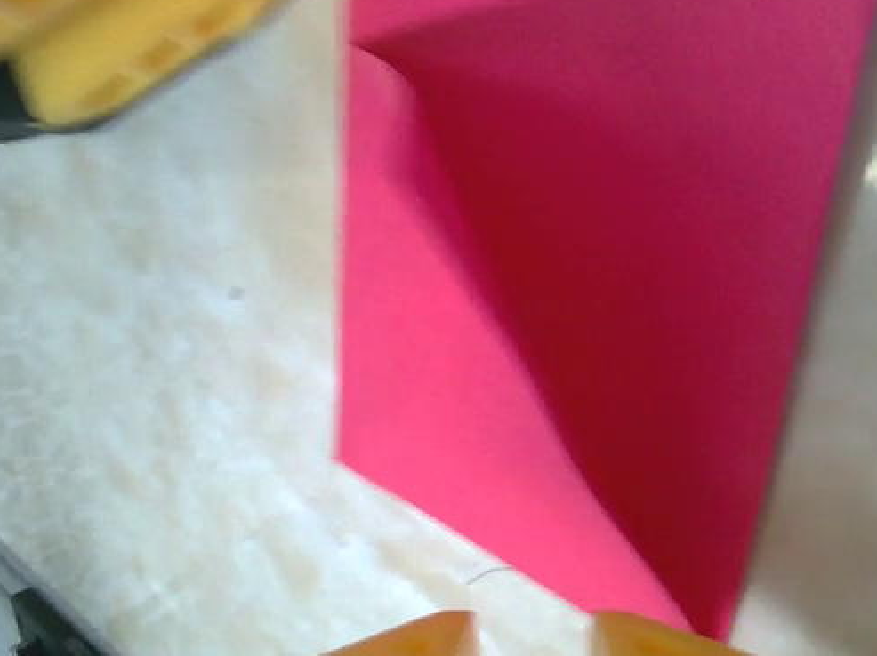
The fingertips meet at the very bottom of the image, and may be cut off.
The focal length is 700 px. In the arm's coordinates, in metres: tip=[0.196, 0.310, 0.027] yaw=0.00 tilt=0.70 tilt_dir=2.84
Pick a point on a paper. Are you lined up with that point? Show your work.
Paper: pixel (602, 230)
Going straight down, the gripper lands at: (632, 568)
Gap right in the image ≈ -0.006 m
Gap up in the image ≈ 0.053 m
Image right, in the arm's axes = (cos(yaw), sin(yaw)) = (cos(0.00), sin(0.00)) = (1.000, 0.000)
Image up, in the arm's axes = (-sin(yaw), cos(yaw)) = (0.000, 1.000)
Move = gap right × image right + gap up × image up = -0.006 × (1.000, 0.000) + 0.053 × (0.000, 1.000) = (-0.006, 0.053) m
Goal = tip + move = (0.196, 0.310) + (-0.006, 0.053) = (0.190, 0.363) m
Distance to move = √((-0.006)² + 0.053²) = 0.053 m
Lined up (within 0.02 m)? 0.053 ≥ 0.02, so no
